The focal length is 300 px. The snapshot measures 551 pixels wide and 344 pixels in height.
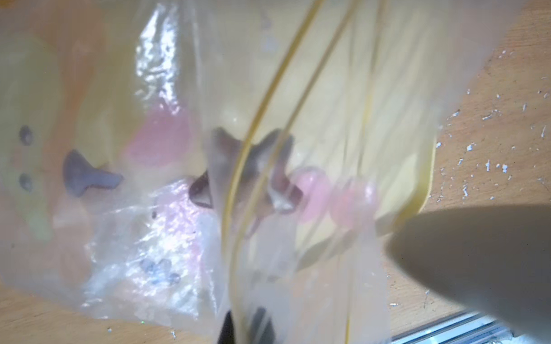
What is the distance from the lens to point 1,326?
191 millimetres

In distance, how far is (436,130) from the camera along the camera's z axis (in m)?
0.267

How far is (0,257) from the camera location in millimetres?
169

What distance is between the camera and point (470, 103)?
268mm

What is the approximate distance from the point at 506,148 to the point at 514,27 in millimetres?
111

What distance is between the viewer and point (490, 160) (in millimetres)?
313

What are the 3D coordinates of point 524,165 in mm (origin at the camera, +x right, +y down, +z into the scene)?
(249, -7, 338)

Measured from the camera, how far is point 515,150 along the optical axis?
320 mm

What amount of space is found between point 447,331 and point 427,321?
0.049 m

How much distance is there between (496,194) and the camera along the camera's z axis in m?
0.343

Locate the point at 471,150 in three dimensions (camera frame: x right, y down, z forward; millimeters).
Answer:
(174, -19, 295)

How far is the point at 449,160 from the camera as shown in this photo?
29.0cm

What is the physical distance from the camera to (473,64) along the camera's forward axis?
250 millimetres

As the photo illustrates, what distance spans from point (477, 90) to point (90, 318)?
34.3 centimetres

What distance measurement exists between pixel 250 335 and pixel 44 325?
206 millimetres

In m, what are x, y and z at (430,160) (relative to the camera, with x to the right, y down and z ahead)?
(0.130, -0.011, 0.278)
